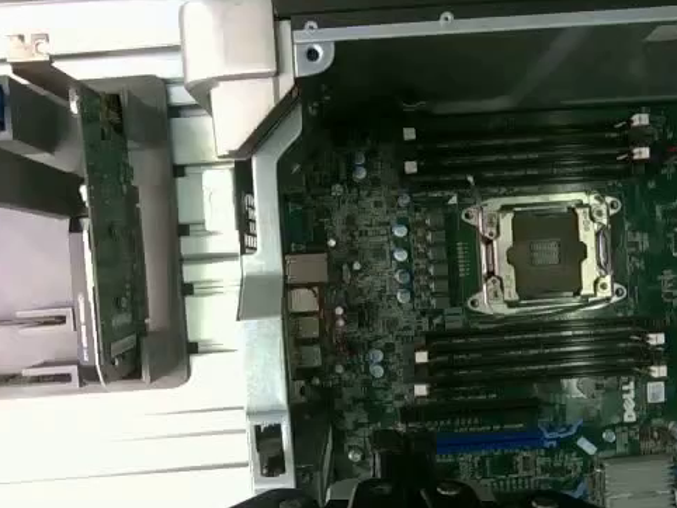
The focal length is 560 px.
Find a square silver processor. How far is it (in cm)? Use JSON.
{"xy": [545, 253], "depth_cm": 35.2}
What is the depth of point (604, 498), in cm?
35.6
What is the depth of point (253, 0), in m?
0.200
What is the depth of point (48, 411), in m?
0.370
